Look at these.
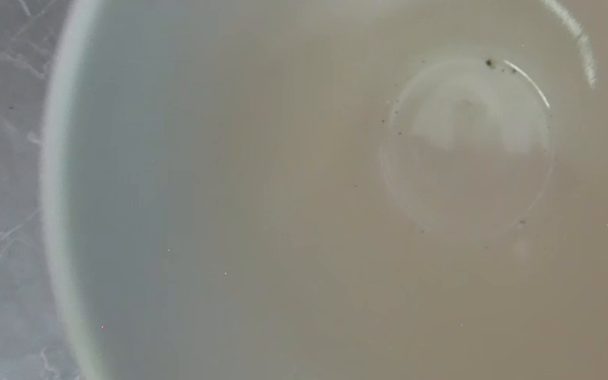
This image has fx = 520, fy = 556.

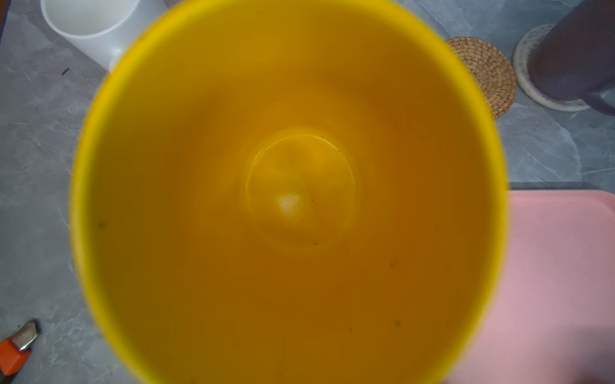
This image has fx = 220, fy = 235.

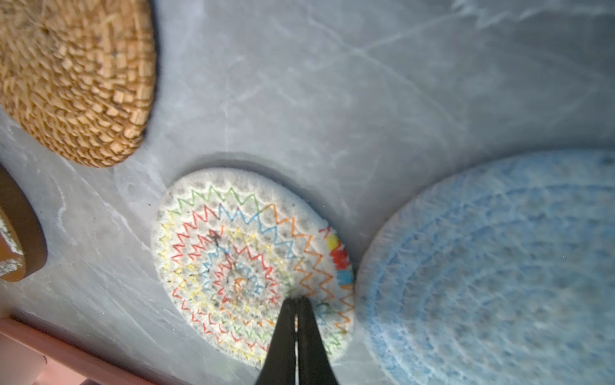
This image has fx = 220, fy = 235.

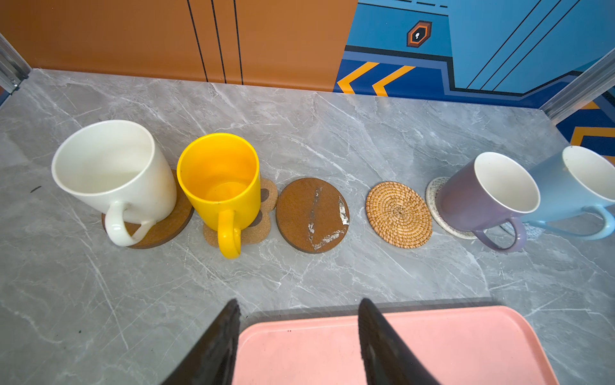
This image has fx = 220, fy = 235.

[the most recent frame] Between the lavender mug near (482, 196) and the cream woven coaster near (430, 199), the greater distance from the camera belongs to the cream woven coaster.
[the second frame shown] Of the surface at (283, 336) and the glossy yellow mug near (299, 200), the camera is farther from the glossy yellow mug near (299, 200).
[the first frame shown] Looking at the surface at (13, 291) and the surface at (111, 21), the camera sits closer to the surface at (111, 21).
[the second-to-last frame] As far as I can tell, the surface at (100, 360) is 19 cm from the camera.
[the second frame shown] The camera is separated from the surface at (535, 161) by 24 cm.
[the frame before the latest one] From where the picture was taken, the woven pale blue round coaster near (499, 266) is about 7 cm away.
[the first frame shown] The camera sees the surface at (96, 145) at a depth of 6 cm.
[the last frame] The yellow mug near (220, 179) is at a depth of 30 cm.
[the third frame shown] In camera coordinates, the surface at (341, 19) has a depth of 6 cm.
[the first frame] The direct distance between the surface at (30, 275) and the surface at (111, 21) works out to 16 cm.
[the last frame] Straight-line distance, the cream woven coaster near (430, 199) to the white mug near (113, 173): 45 cm.
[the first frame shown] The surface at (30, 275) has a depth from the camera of 20 cm.
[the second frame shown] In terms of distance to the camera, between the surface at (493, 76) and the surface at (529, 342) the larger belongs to the surface at (493, 76).
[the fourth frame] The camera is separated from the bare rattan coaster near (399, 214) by 34 cm.
